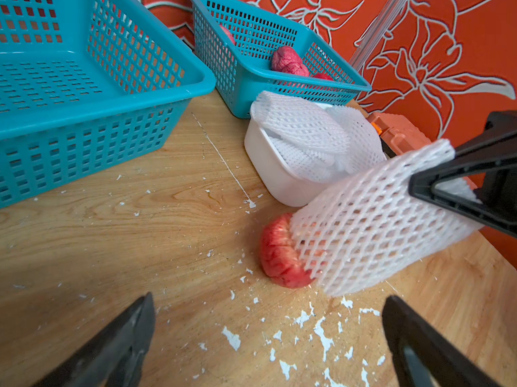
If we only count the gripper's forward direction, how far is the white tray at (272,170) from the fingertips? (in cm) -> 20.5 centimetres
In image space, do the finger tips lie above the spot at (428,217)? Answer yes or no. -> No
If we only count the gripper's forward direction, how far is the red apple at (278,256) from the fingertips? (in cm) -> 9.6 centimetres
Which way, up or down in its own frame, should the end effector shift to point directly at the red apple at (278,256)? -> Down
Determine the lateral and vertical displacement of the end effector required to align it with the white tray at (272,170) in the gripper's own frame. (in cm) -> 0.3 centimetres to the right; 3.8 centimetres down
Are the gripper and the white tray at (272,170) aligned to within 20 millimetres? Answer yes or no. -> No
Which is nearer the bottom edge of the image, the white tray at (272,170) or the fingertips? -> The fingertips
